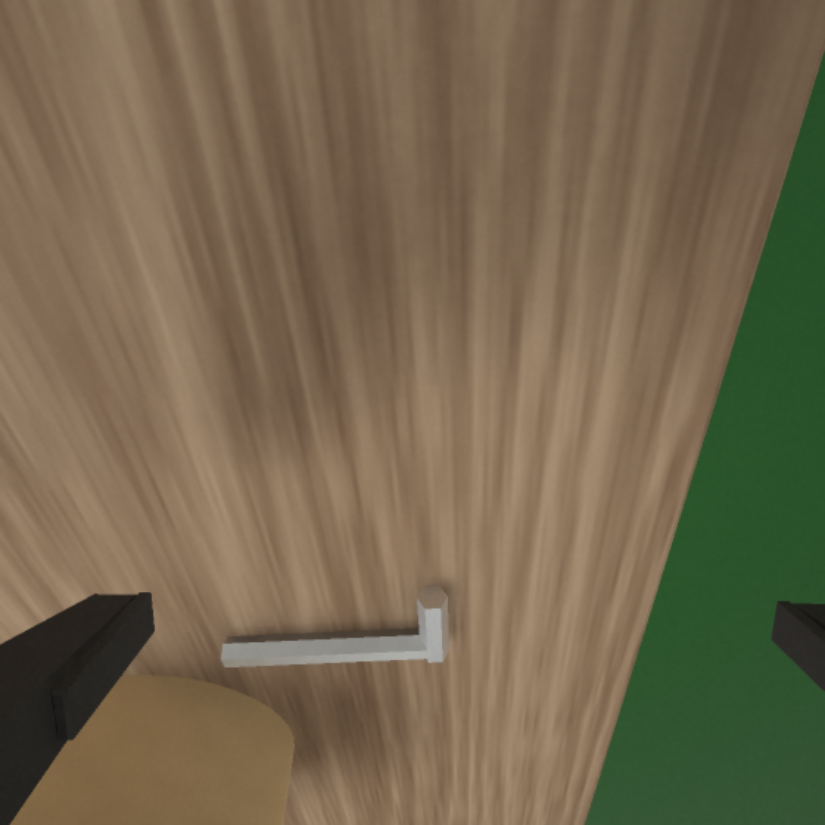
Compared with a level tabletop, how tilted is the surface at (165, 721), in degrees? 90
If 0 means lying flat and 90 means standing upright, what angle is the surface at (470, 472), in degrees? 0
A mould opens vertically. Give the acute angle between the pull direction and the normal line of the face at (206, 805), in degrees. 90
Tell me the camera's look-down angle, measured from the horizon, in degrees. 54
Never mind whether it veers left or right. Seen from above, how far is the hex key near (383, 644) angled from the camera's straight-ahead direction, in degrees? 88
